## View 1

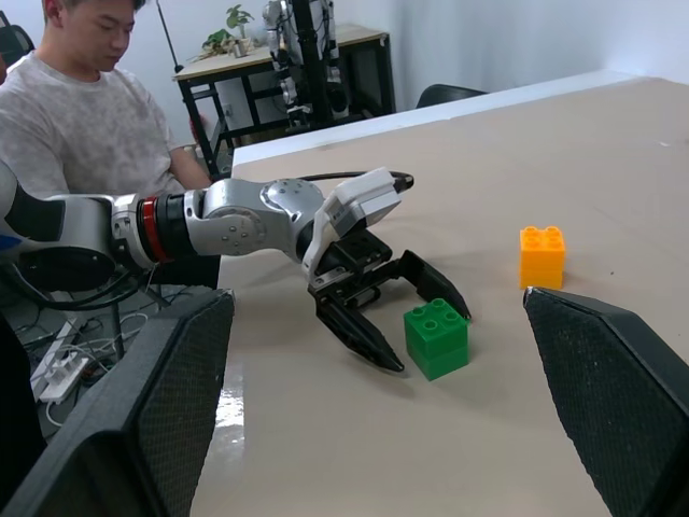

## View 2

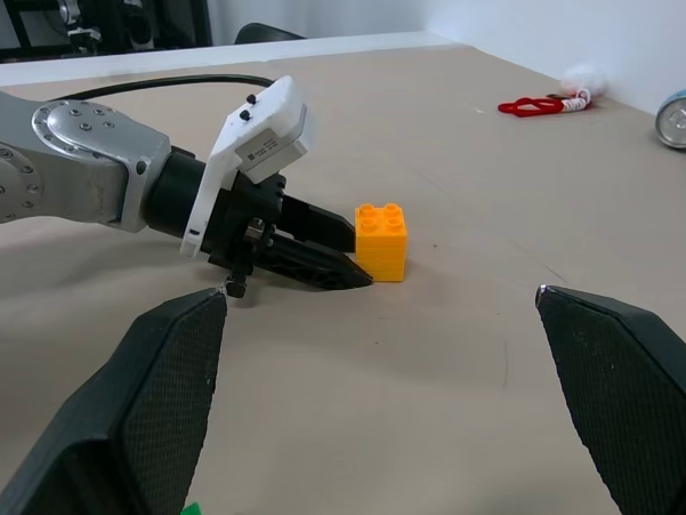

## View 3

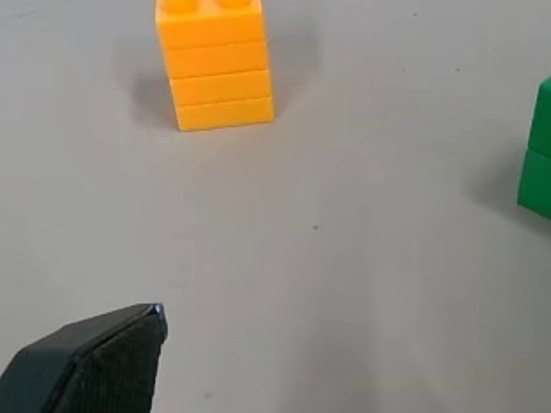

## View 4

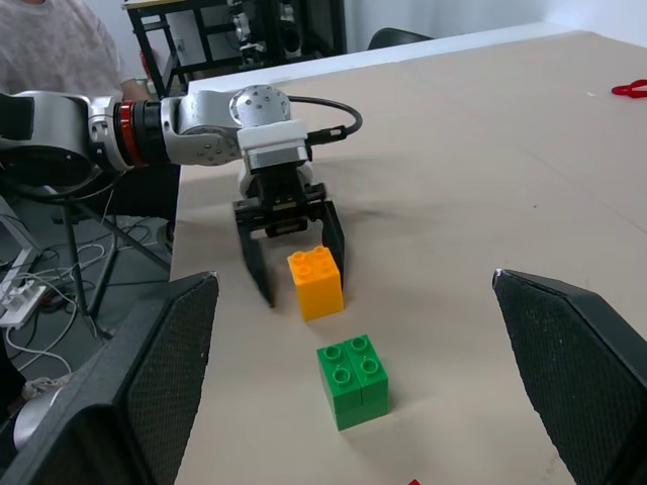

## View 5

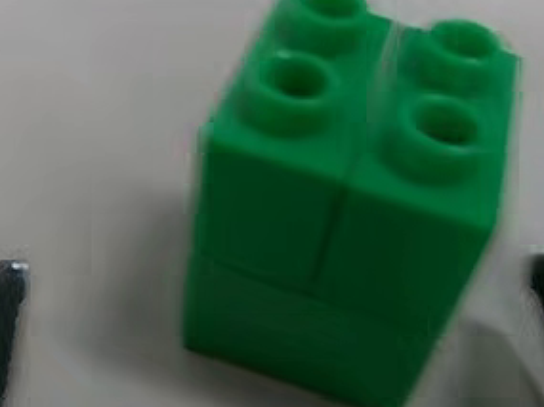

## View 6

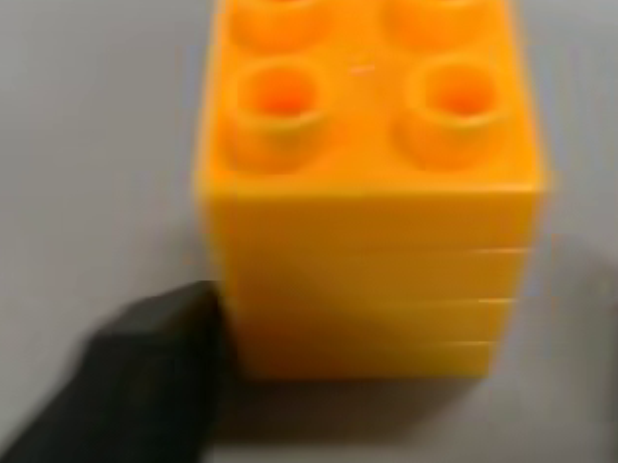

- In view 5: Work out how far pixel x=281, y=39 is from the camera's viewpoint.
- ~9.2 cm
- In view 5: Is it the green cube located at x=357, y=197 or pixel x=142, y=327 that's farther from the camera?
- Pixel x=142, y=327
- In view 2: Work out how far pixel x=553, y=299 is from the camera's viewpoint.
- ~9.5 cm
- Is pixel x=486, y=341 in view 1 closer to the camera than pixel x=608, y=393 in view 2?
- Nope
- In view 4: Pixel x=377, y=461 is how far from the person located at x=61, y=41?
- ~113.2 cm
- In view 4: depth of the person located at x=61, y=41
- ~93.1 cm
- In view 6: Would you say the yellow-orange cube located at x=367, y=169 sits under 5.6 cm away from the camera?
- Nope
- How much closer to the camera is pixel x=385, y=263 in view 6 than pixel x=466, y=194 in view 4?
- 29.9 cm
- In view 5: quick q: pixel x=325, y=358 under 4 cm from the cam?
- Nope
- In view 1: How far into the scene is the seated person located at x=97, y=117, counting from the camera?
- ~95.9 cm
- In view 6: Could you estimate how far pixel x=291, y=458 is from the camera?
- ~9.1 cm
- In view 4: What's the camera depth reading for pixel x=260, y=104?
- ~34.9 cm
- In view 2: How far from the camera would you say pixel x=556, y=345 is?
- ~9.4 cm
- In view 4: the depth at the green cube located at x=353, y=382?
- ~20.0 cm
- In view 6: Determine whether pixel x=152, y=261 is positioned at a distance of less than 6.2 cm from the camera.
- Nope
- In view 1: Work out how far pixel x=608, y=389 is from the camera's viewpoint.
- ~7.2 cm
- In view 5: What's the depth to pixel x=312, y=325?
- ~9.6 cm
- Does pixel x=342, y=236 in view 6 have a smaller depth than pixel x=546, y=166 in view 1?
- Yep
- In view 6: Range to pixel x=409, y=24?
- ~8.3 cm
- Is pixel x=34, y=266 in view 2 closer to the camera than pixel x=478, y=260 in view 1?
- Yep
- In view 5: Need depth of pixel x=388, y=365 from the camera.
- ~9.7 cm
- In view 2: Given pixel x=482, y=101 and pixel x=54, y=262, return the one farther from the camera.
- Pixel x=482, y=101
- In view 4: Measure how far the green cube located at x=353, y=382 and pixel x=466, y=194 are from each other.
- ~24.6 cm
